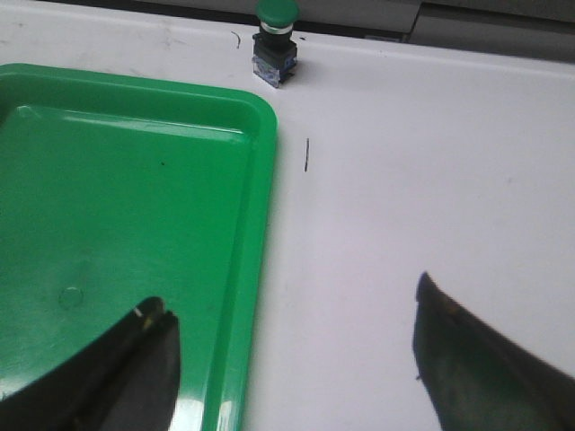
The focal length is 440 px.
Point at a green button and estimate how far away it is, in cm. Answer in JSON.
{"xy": [278, 17], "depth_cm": 38.6}
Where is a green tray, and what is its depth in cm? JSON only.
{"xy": [137, 179], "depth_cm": 37.2}
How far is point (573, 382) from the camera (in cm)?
7.2
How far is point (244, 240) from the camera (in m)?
0.321
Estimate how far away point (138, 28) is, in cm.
47.1
